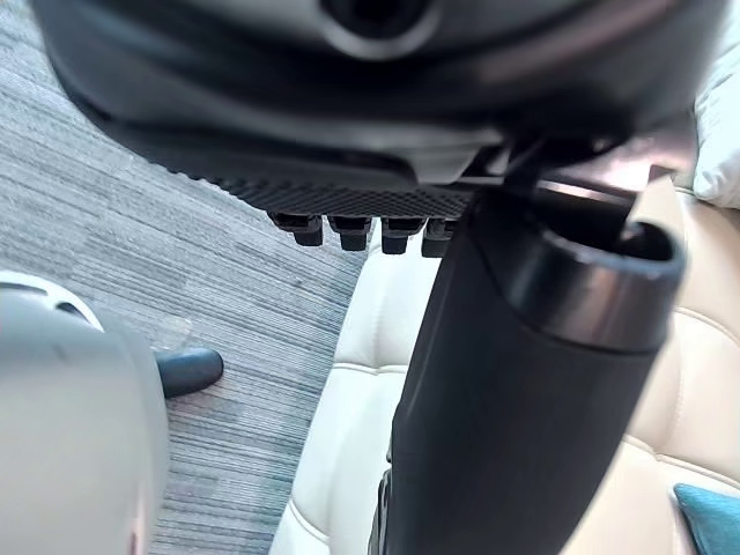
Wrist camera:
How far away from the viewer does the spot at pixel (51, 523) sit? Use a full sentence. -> From the viewpoint of this photo, the spot at pixel (51, 523) is 5.9 inches away.
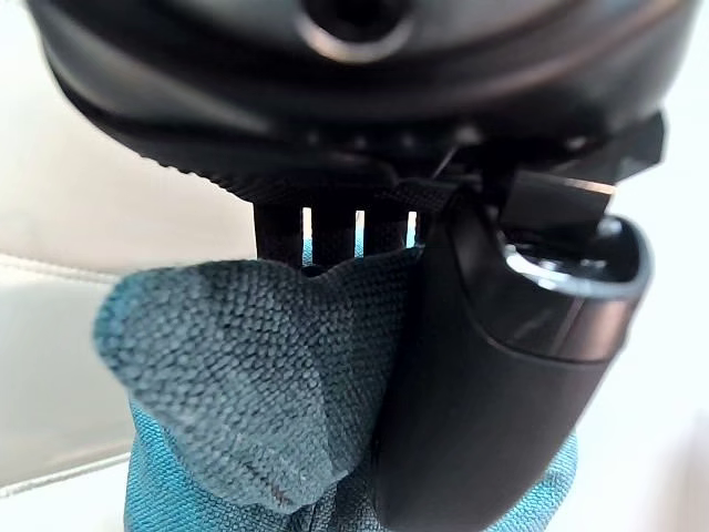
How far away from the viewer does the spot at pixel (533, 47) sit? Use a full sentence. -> From the viewpoint of this photo, the spot at pixel (533, 47) is 1.5 inches away.
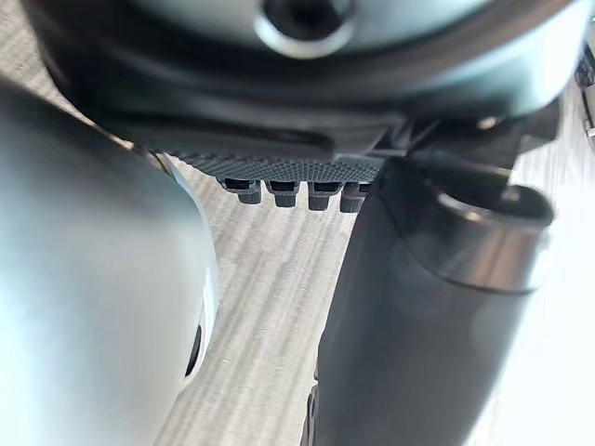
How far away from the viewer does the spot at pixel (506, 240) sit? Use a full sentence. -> From the viewpoint of this photo, the spot at pixel (506, 240) is 1.5 inches away.
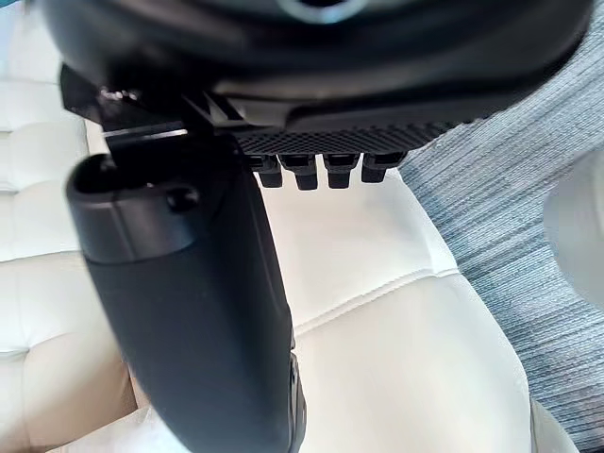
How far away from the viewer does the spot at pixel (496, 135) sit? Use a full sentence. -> From the viewpoint of this photo, the spot at pixel (496, 135) is 20.8 inches away.
